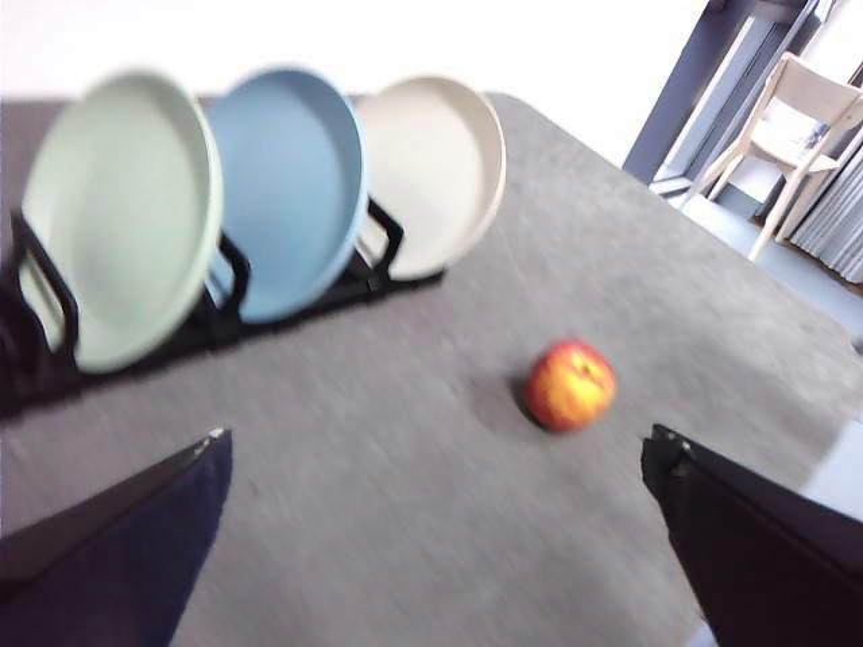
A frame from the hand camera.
What is the distance that the fingertips are from the apple? Measure in meters.
Answer: 0.385
distance left right from fingers to the blue plate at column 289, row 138? Measure in meters.
Answer: 0.125 to the left
need the TCP aimed at the blue plate, camera frame up or down?
Answer: up
